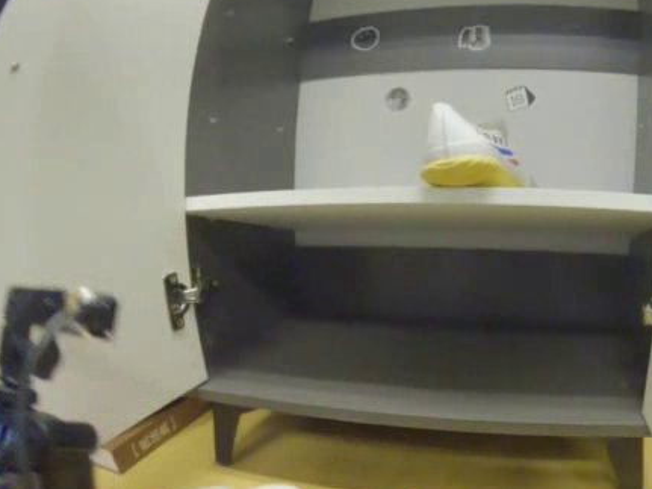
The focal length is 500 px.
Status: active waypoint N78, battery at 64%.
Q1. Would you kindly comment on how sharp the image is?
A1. The image is rather soft, and the dark part at the left edge is especially blurry.

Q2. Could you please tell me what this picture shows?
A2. It shows an open grey and white cabinet with a white and yellow shoe on its upper shelf.

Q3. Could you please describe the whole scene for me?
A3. An open grey and white cabinet on short dark legs stands on a yellowish floor, with a white and yellow shoe on its upper shelf and nothing on the lower one. Small stickers or drawings decorate the back panel, and a brown, book-like object with pale lettering lies beneath the open door on the left. A blurry dark mechanical part shows at the left edge of the view.

Q4. Estimate the camera's range to the point at (518, 62). Use m.
A4. about 0.596 m

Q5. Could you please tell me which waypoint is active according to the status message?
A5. The active waypoint is N78.

Q6. Say which is nearer to the lens: the open grey shoe cabinet located at (448, 208) or the brown book located at (150, 433).
A6. the open grey shoe cabinet

Q7. distance camera the point at (430, 76)
Use m.
A7. about 0.653 m

Q8. From where this photo was taken, how far away is the point at (610, 305)? Use m.
A8. about 0.586 m

